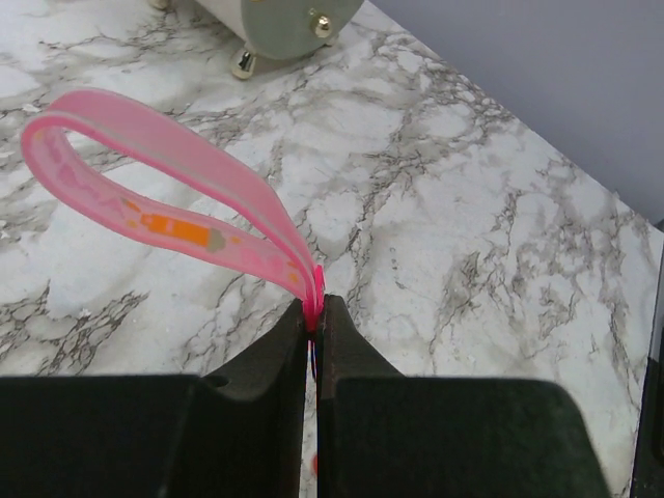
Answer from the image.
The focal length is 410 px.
For this image, determine the depth of the spot at (x=465, y=384).
Estimated at 1.3 inches.
Checking: how far is the spot at (x=294, y=238) from my camera right now?
About 4.4 inches.
Okay, the spot at (x=477, y=314) versus the spot at (x=2, y=338): which one's closer to the camera?
The spot at (x=2, y=338) is closest.
What distance separates the spot at (x=294, y=238) from the spot at (x=2, y=338)?
Just about 8.7 inches.
Tell me how far into the scene the spot at (x=599, y=195) sits, measured from the camera.
22.2 inches from the camera.
